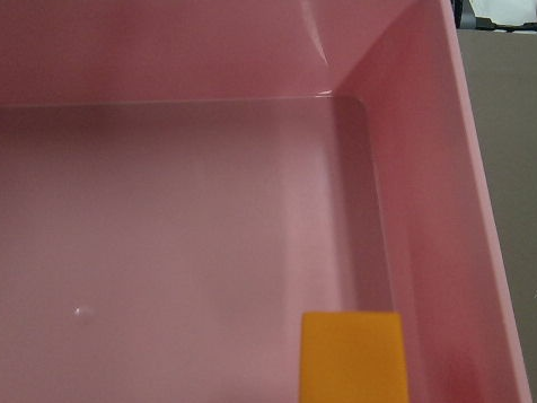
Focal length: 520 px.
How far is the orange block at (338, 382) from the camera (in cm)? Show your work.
Actual span ≈ 2.9 cm
Edge pixels: (300, 382), (406, 382)
Span in the image = 406 - 300 = 106 px
Depth = focal length × actual span / span in the image = 520 × 2.9 / 106 = 14.2 cm
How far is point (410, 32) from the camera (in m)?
0.233
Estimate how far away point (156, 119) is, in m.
0.280
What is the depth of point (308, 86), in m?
0.286
